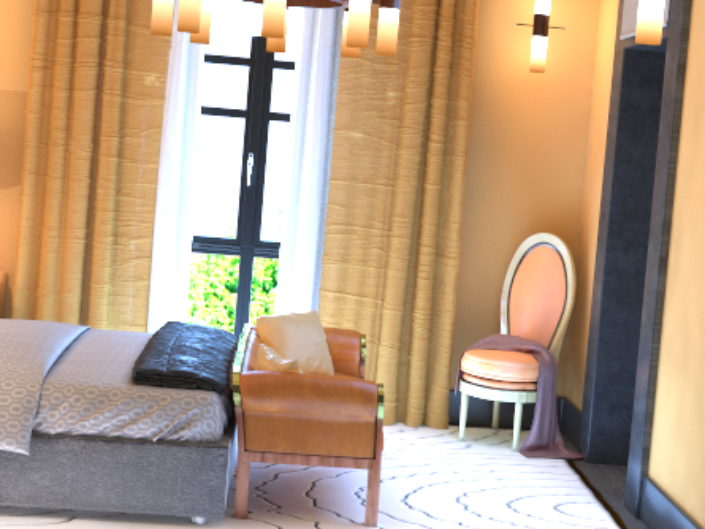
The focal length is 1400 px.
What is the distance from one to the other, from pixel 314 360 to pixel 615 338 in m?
1.59

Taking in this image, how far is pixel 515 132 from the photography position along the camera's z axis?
26.1 ft

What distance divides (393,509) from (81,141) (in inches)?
112

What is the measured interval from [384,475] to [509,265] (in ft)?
6.07

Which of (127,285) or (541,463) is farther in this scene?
(127,285)

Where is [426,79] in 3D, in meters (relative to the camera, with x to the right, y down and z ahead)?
(0.41, -1.02, 7.70)

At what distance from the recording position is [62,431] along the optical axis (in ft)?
18.1

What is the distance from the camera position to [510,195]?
314 inches

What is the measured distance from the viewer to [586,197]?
26.1 feet

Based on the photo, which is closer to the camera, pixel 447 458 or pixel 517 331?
pixel 447 458

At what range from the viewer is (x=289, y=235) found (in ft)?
25.8

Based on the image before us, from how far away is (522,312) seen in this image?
7.81 m

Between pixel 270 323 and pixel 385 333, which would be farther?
pixel 385 333

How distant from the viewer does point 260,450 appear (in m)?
5.73

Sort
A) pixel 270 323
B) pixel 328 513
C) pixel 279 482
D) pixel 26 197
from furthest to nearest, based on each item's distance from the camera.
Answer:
pixel 26 197 > pixel 270 323 > pixel 279 482 > pixel 328 513

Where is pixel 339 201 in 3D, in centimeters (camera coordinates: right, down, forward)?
(-7, -35, 780)

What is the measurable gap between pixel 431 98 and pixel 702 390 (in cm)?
280

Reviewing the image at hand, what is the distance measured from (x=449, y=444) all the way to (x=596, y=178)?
168 cm

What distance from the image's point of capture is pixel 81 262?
7720mm

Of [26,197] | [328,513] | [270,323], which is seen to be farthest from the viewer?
[26,197]

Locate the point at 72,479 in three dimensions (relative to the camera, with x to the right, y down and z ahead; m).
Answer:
(-1.09, 0.83, 5.54)

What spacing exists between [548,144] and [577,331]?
3.53 ft

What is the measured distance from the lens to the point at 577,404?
7.80 m
